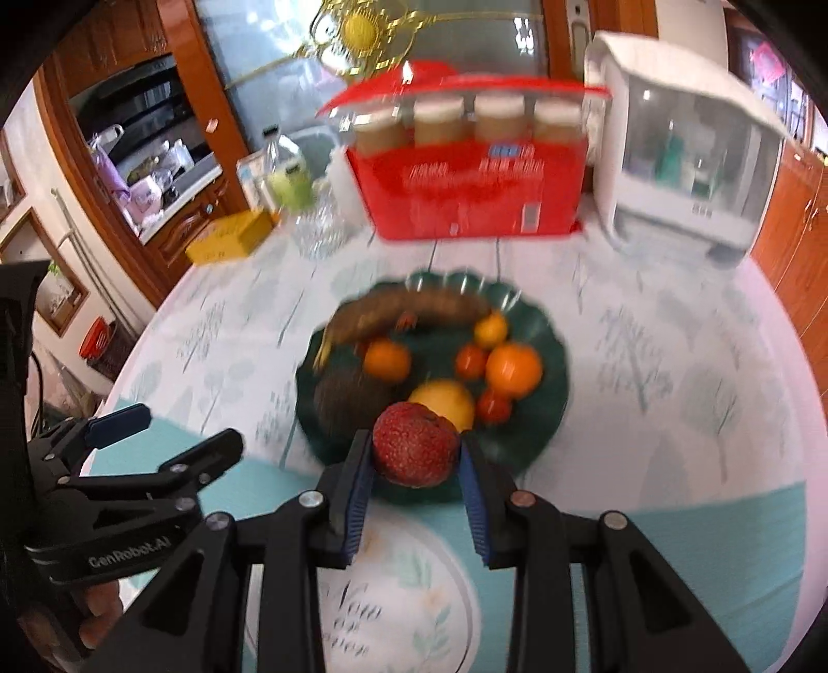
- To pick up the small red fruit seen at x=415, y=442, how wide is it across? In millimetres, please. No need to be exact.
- 31 mm.
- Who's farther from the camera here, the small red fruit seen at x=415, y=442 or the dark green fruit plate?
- The dark green fruit plate.
